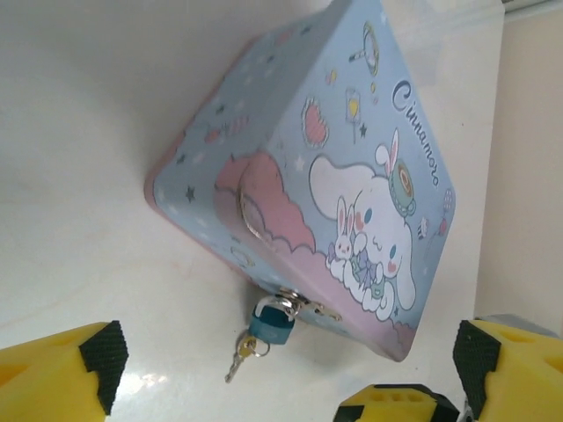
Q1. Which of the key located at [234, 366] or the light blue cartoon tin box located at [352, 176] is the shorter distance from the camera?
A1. The nearer one is the light blue cartoon tin box.

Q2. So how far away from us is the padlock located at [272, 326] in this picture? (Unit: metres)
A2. Roughly 0.201 metres from the viewpoint.

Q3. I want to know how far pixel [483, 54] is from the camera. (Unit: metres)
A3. It's roughly 0.527 metres from the lens.

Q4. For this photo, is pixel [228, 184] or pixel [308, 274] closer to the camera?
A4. I'd say pixel [228, 184].

